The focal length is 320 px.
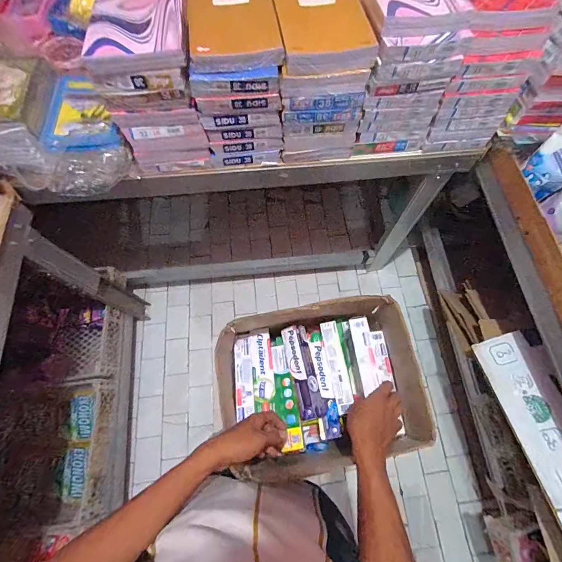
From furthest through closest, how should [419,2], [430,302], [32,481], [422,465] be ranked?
[430,302] > [422,465] > [32,481] > [419,2]

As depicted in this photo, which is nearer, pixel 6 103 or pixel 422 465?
pixel 6 103

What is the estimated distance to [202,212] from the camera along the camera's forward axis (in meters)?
1.570

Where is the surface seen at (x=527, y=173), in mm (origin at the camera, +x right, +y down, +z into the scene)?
(564, -247, 690)

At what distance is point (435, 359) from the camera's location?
4.342 feet

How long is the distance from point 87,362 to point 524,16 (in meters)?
1.585

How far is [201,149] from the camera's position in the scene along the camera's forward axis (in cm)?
70.4

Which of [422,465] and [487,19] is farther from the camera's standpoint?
[422,465]

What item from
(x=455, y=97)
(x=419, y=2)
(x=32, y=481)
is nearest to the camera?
(x=419, y=2)

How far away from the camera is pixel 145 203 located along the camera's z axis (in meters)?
1.516

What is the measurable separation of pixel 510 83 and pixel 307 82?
410mm

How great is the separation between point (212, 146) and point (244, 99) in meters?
0.139

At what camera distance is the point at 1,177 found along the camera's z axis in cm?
70.5

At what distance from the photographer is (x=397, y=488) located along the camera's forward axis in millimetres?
1195

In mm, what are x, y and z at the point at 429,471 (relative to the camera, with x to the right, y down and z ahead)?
(570, 724, 1230)

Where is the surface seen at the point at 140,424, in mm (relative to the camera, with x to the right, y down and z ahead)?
(-534, 547, 1276)

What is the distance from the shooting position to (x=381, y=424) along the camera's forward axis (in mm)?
548

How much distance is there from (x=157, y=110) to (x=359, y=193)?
1090mm

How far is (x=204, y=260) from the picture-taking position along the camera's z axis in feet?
5.048

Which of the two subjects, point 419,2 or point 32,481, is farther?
point 32,481

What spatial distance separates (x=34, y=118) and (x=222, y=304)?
937 millimetres

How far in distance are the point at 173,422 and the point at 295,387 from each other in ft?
2.586

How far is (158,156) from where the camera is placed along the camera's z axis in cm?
70.7
